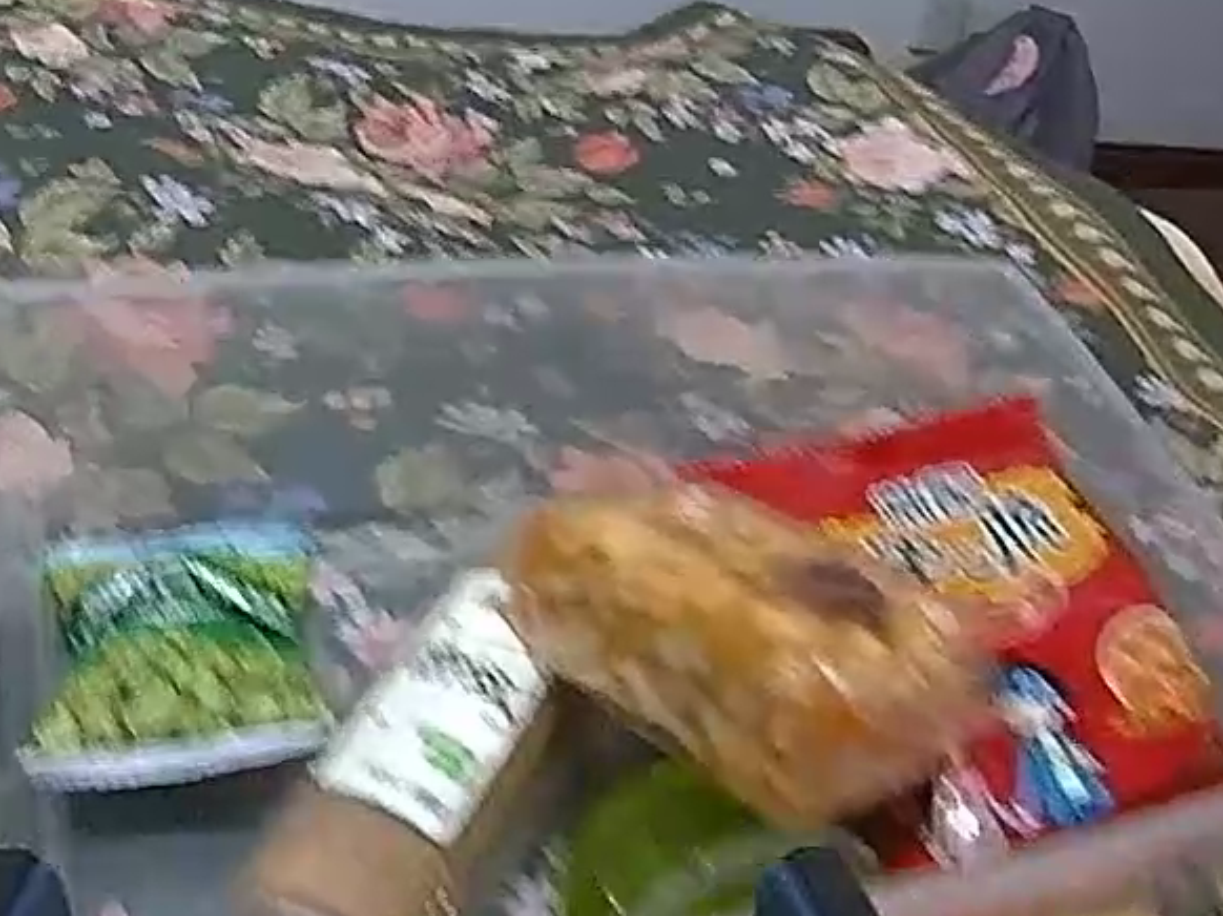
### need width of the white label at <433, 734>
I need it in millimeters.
Best guess: 27 millimeters.

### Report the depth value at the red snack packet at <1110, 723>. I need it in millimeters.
Looks like 220 millimeters.

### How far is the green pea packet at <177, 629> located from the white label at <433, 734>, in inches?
The distance is about 2 inches.

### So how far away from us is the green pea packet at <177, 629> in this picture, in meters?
Depth: 0.25 meters.

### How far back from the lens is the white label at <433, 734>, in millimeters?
It's about 222 millimeters away.

